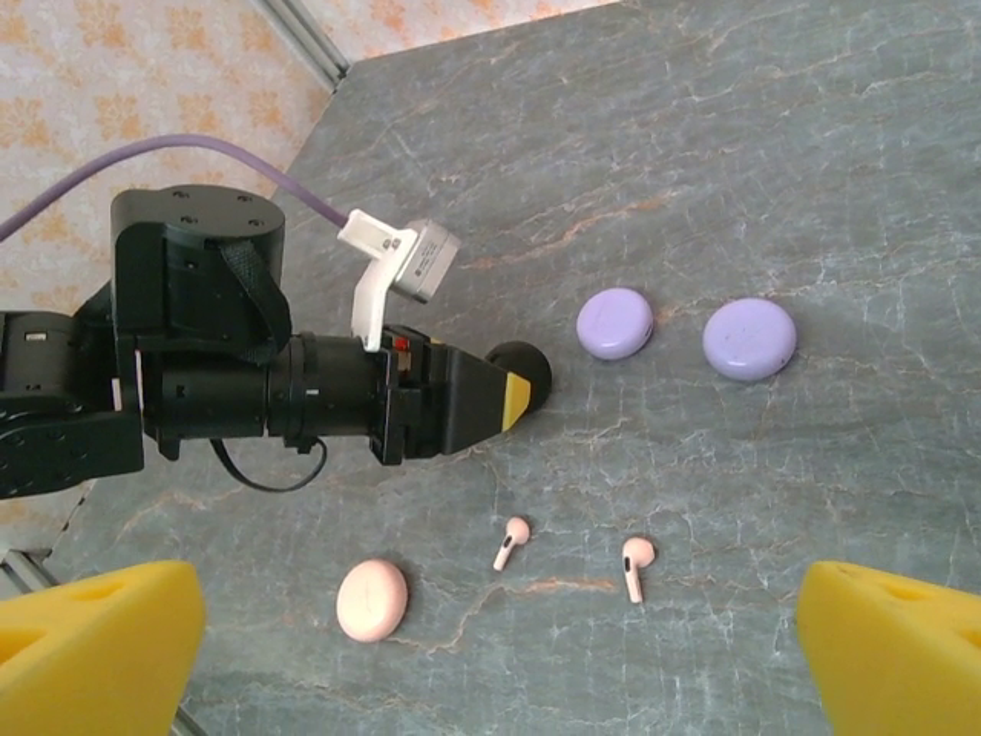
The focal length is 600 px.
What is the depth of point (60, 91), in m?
0.625
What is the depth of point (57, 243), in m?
0.644
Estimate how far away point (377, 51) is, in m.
0.807
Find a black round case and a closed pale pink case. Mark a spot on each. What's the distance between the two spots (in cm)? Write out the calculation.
Black round case: at (521, 368), depth ~ 38.5 cm
Closed pale pink case: at (371, 598), depth ~ 37.2 cm
Gap across the image ~ 17.1 cm
Depth gap = 38.5 - 37.2 = 1.3 cm
Distance = sqrt(gap across the image**2 + depth gap**2) = sqrt(17.1**2 + 1.3**2) = 17.1 cm
